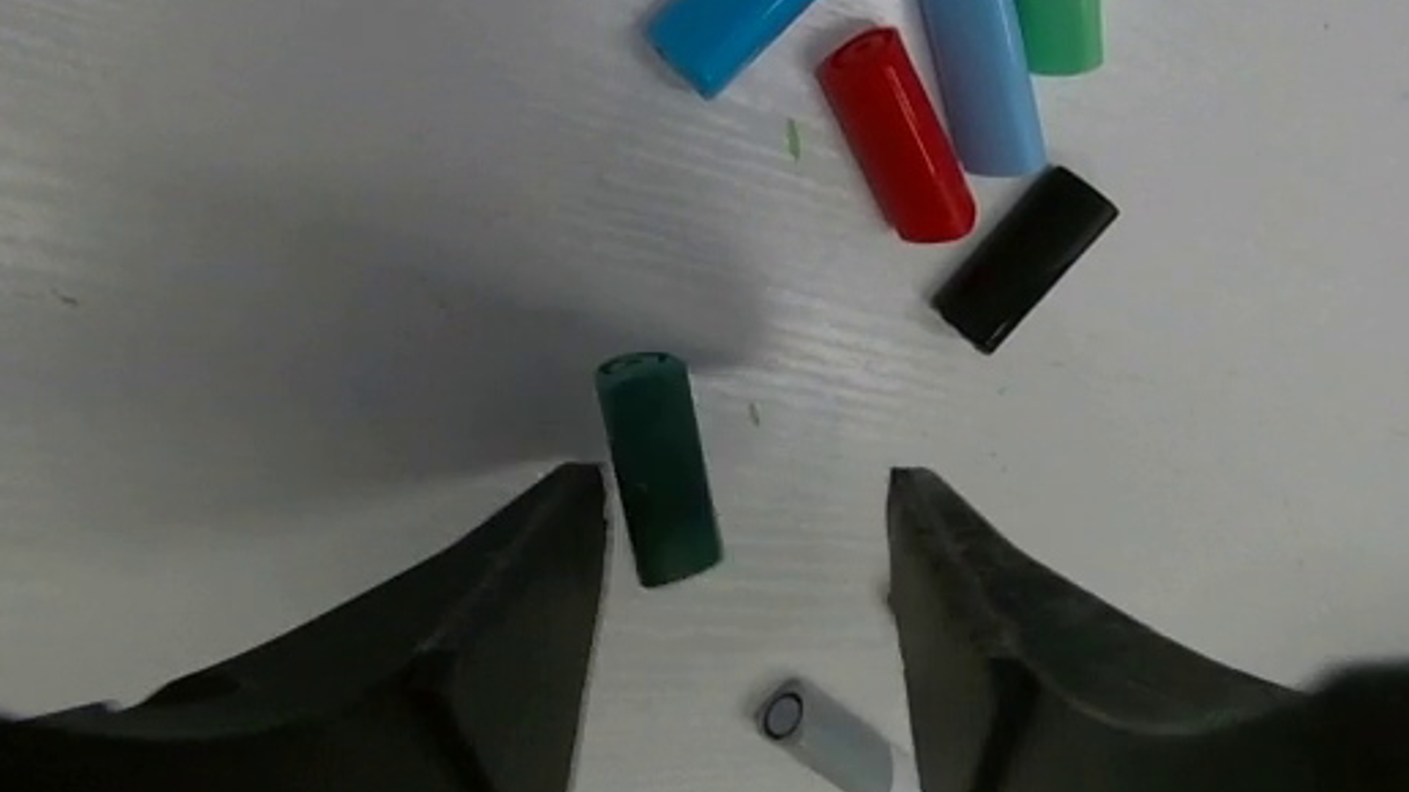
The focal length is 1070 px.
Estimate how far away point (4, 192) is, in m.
0.11
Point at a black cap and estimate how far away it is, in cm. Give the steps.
Position in the image: (1025, 258)
Opposite edges: (957, 332), (1089, 183)
Size in the image = √((1089 - 957)² + (332 - 183)²) = 199 px
True size ≈ 3.0 cm
Distance = focal length · true size / size in the image = 1070 · 3.0 / 199 = 16.1 cm
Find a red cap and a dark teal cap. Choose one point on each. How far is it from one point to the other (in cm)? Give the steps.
Red cap: at (894, 135), depth ≈ 14.7 cm
Dark teal cap: at (662, 468), depth ≈ 15.3 cm
Offset in the image plane ≈ 5.7 cm
Depth offset = 15.3 - 14.7 = 0.6 cm
Distance = √(offset in the image plane² + depth offset²) = √(5.7² + 0.6²) = 5.7 cm
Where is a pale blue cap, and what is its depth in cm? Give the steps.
Position in the image: (981, 61)
Opposite edges: (935, 76), (1026, 57)
Size in the image = √((1026 - 935)² + (76 - 57)²) = 93 px
True size ≈ 1.3 cm
Distance = focal length · true size / size in the image = 1070 · 1.3 / 93 = 15.0 cm
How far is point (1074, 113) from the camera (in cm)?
16.4
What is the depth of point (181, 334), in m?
0.13
